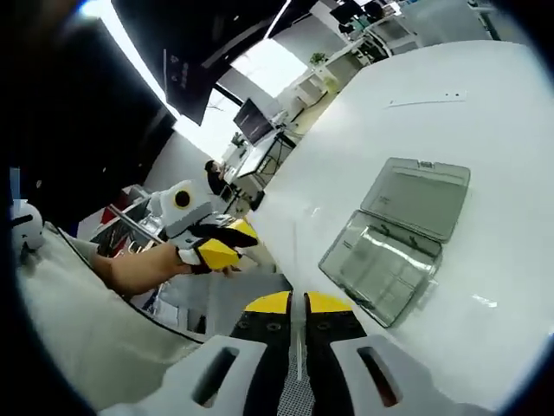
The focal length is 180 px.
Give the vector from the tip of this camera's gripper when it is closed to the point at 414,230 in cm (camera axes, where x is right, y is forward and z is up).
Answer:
(14.8, 6.9, 2.9)

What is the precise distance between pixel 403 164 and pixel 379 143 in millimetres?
163

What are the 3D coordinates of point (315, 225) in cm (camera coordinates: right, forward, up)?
(5.7, 43.0, -3.6)

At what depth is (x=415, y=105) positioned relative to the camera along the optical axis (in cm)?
35.6

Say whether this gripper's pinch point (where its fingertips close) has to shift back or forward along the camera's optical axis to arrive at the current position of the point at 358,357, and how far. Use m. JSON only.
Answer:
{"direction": "back", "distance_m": 0.082}

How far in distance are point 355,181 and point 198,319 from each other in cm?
158.7

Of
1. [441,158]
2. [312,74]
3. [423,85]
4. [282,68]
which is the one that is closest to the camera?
[441,158]

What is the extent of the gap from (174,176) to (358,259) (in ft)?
15.57

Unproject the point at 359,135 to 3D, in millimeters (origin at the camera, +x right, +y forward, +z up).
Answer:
(207, 494, 227)

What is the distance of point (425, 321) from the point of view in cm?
14.9

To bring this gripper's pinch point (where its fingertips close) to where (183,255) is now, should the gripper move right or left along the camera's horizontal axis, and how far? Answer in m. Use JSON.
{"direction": "left", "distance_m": 0.141}

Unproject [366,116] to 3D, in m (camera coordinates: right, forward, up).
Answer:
(0.255, 0.522, 0.319)

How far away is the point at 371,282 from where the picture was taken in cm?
24.6

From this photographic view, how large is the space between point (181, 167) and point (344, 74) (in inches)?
173.55

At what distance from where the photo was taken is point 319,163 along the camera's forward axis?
1.931 ft

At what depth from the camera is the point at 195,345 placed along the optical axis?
7.94 inches

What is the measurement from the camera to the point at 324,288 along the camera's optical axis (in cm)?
30.9

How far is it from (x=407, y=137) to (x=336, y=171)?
0.717ft

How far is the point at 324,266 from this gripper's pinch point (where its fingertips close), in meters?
0.17

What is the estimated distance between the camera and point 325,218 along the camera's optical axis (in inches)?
16.41

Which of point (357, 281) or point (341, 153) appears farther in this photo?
point (341, 153)

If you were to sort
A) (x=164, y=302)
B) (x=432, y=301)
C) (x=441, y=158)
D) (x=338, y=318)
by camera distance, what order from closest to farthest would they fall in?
(x=338, y=318) < (x=432, y=301) < (x=441, y=158) < (x=164, y=302)

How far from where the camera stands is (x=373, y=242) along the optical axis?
283 millimetres

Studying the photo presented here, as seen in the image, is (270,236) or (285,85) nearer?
(270,236)

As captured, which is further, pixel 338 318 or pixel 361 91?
pixel 361 91

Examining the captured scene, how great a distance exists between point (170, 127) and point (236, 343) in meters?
4.92

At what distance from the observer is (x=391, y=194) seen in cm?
27.0
